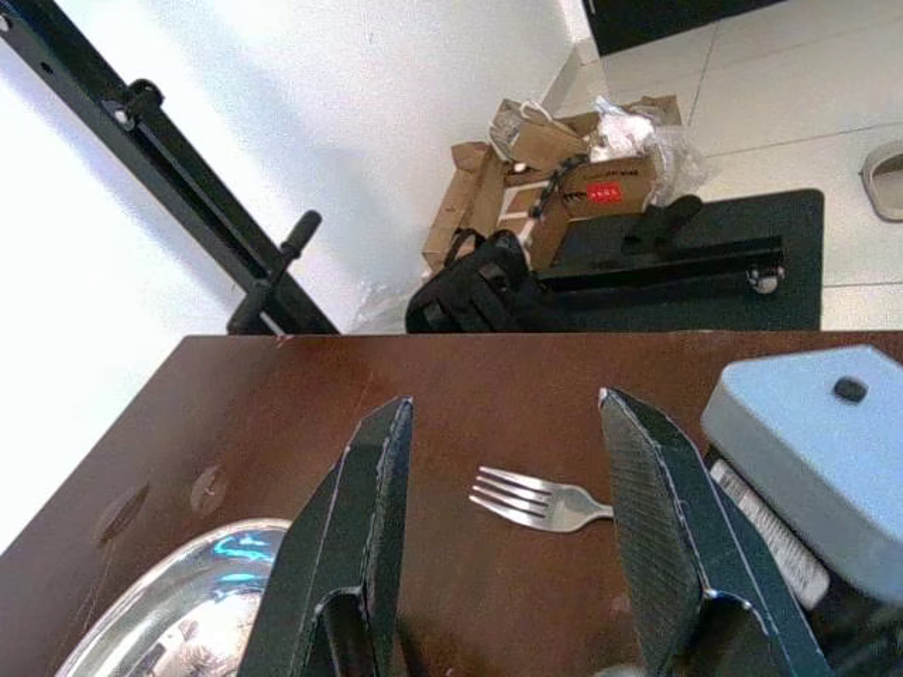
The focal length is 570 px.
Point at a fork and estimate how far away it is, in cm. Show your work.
Pixel: (543, 501)
Edges: (535, 530), (546, 480)
Size in pixels = √((546 − 535)² + (530 − 480)²) = 51 px
Physical size ≈ 2.3 cm
Distance from the camera = focal length × physical size / size in pixels = 570 × 2.3 / 51 = 25.7 cm
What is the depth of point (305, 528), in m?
0.075
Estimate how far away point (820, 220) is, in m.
1.053
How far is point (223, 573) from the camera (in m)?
0.242
